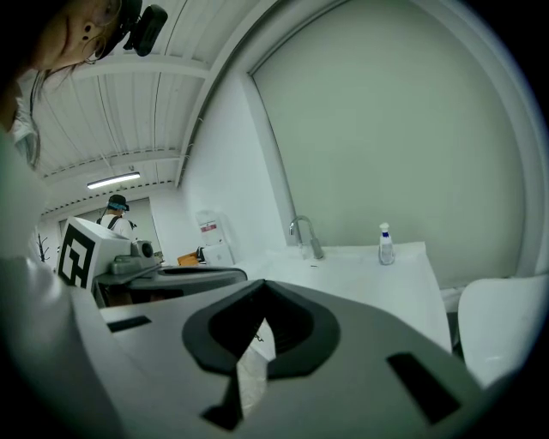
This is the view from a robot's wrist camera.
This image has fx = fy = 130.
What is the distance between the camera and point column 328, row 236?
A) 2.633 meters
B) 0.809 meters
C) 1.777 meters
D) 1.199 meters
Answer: B) 0.809 meters
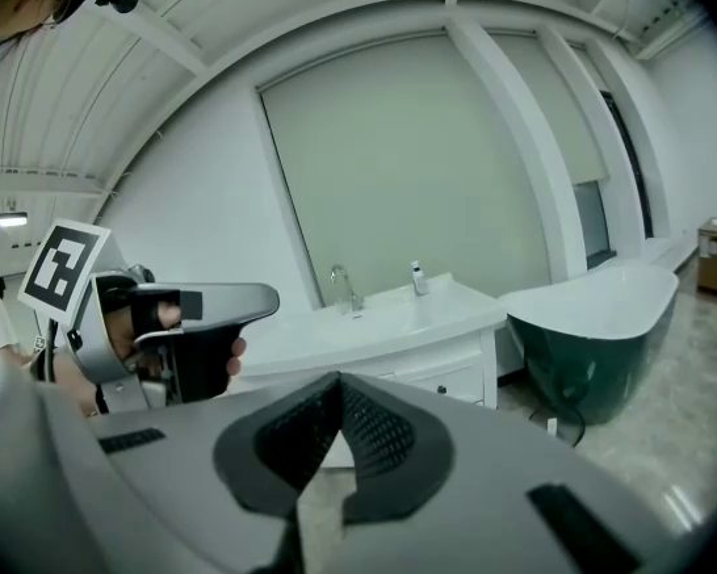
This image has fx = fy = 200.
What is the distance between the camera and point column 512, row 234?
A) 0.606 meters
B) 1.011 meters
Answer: B) 1.011 meters
